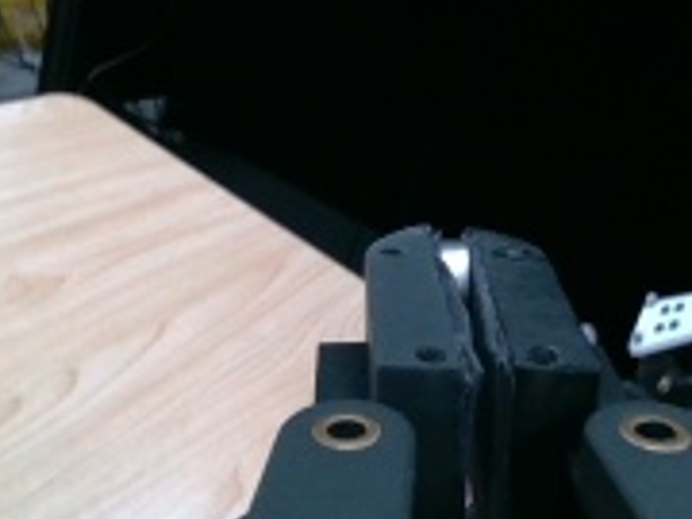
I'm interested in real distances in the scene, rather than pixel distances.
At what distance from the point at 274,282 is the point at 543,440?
18.36 inches

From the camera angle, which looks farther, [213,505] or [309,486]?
[213,505]

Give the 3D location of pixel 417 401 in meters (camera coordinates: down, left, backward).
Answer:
(0.014, -0.007, -0.081)

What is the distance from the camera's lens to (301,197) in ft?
4.99

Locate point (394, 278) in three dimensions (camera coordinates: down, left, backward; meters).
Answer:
(0.002, -0.006, -0.098)

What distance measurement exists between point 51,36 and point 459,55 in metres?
0.79

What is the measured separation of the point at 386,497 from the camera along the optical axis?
0.06 meters

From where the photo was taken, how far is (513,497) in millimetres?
82

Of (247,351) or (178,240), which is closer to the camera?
(247,351)

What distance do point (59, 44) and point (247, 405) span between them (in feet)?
4.30

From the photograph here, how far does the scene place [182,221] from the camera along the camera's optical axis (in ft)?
1.86

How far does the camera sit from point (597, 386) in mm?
79

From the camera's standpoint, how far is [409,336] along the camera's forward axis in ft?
0.28

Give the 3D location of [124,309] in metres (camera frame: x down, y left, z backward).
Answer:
(0.028, 0.124, -0.475)

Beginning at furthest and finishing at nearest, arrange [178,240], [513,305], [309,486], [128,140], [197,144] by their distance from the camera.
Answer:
[197,144]
[128,140]
[178,240]
[513,305]
[309,486]

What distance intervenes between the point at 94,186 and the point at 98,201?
1.9cm

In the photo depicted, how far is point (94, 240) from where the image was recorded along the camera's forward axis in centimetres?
51.9

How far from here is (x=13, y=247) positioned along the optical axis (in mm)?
491

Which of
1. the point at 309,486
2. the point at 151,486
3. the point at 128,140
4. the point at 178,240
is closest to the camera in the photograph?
the point at 309,486

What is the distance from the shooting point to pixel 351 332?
522 mm

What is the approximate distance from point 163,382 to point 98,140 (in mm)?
257
